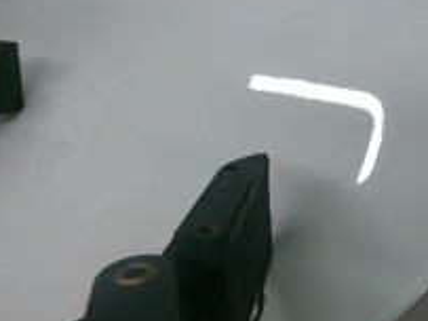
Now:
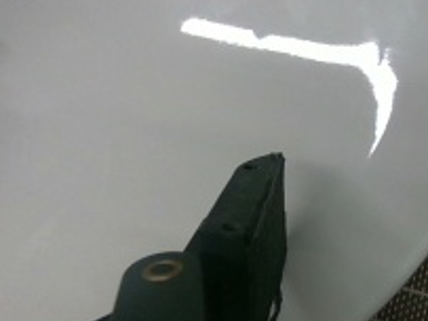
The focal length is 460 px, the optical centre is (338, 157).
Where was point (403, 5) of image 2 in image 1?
out of view
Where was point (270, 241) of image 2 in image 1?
on the gripper
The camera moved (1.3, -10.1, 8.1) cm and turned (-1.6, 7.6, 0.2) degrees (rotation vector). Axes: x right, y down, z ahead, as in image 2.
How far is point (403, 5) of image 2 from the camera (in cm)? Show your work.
In image 1: out of view, so can't triangulate
Depth by eye ≈ 10.2 cm
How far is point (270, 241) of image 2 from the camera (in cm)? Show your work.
In image 1: it moves with the camera, so can't triangulate
Depth by eye ≈ 8.0 cm
